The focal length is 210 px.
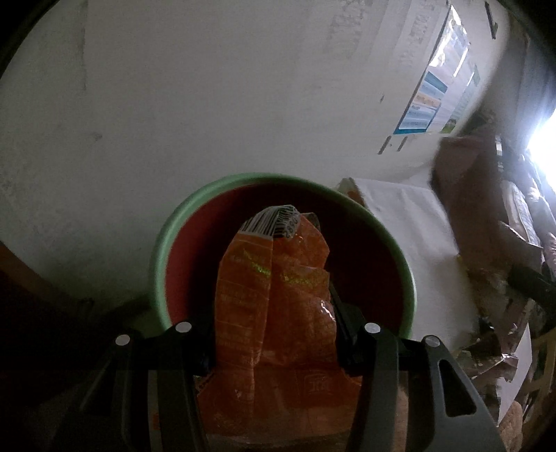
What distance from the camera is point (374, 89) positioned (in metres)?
0.377

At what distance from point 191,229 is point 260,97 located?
220mm

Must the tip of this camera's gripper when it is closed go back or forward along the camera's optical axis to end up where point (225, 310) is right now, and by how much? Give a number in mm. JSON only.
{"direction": "back", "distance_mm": 53}

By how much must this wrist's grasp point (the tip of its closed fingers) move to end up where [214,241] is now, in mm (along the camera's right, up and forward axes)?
(-74, 28, 111)

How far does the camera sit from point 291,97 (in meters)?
0.300

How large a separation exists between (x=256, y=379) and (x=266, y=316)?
0.027 meters

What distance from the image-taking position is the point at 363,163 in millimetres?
650

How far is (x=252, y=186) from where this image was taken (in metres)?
0.233

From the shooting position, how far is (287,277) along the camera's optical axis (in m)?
0.084

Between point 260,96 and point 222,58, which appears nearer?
point 222,58

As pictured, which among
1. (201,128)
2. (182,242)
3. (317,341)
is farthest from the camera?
(201,128)

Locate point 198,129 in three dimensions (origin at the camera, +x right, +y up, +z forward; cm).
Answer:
(-11.1, 14.7, 25.6)

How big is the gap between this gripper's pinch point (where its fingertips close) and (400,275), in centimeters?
13.8

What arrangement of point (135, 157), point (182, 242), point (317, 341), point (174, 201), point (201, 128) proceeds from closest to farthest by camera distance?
point (317, 341) → point (182, 242) → point (135, 157) → point (201, 128) → point (174, 201)

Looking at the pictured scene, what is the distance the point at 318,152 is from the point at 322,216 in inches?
10.72

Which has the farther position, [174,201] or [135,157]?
[174,201]

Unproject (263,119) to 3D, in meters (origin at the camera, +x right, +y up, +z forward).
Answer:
(-0.024, 0.187, 0.308)

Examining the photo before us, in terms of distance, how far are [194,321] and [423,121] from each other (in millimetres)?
1025

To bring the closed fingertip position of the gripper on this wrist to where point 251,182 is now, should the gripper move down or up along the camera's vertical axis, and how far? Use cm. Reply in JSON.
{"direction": "up", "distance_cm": 9.3}

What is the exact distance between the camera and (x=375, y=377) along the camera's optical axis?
4.9 centimetres

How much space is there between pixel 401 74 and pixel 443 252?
45.7 cm

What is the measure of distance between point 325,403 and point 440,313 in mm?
242

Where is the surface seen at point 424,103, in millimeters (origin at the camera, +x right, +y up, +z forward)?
(550, 496, 549)

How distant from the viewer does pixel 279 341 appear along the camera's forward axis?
76mm

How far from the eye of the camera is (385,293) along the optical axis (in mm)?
200

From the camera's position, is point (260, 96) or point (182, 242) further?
point (260, 96)

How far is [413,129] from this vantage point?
67.3 centimetres
